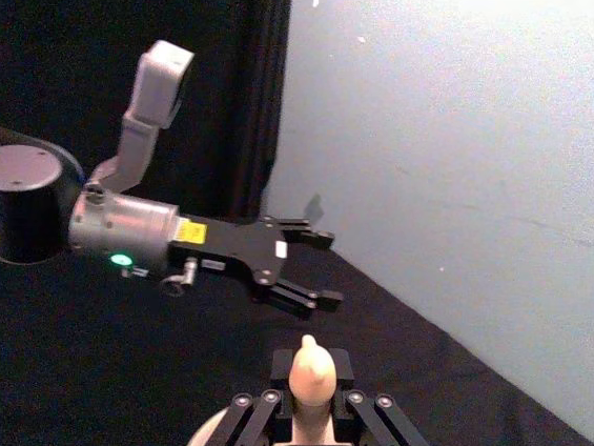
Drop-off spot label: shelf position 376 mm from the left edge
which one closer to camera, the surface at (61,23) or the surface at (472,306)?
In this photo, of the surface at (61,23) and the surface at (472,306), the one closer to the camera is the surface at (472,306).
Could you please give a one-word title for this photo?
Robotics
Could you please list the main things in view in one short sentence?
I can see a robot arm with a two-fingered gripper, black cloth, a pale wall, and a cream rounded object between dark gripper fingers at the bottom.
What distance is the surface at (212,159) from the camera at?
Relative to the camera, the surface at (212,159) sits at a depth of 0.972 m.
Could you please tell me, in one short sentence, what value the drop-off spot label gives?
The drop-off spot label gives 376 mm.
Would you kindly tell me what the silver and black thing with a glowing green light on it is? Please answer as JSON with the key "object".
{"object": "robot arm"}
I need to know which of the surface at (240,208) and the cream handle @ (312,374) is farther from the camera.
For the surface at (240,208) versus the cream handle @ (312,374), the deeper object is the surface at (240,208).
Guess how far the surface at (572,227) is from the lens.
Measured from the camera, the surface at (572,227) is 0.420 m away.
